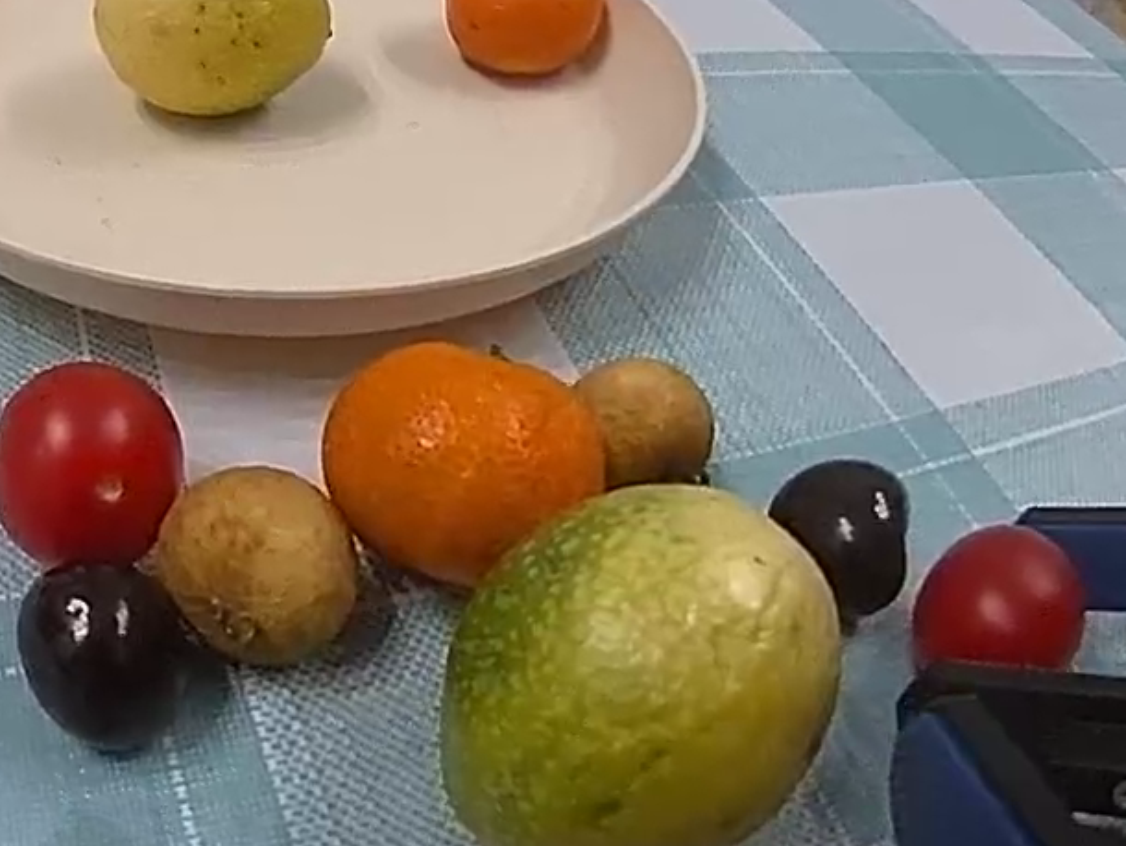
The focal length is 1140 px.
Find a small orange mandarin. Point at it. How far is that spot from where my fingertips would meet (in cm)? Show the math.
Where the fingertips would meet: at (407, 665), depth: about 13.1 cm
Small orange mandarin: at (527, 0), depth: about 26.9 cm
Forward = object depth - fingertip depth = 26.9 - 13.1 = 13.8 cm
Right of the fingertips: about 2.9 cm
Down from the fingertips: about -12.5 cm
Total distance = sqrt(forward^2 + right^2 + down^2) = sqrt(13.8^2 + 2.9^2 + (-12.5)^2) = 18.8 cm
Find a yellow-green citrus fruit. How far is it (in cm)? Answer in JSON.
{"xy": [213, 15], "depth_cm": 22.7}
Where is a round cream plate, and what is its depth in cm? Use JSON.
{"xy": [264, 246], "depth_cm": 22.8}
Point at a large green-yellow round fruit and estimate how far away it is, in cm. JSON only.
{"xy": [643, 680], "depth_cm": 11.6}
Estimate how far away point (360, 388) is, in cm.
16.0
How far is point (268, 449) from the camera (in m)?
0.193
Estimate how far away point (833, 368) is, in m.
0.225
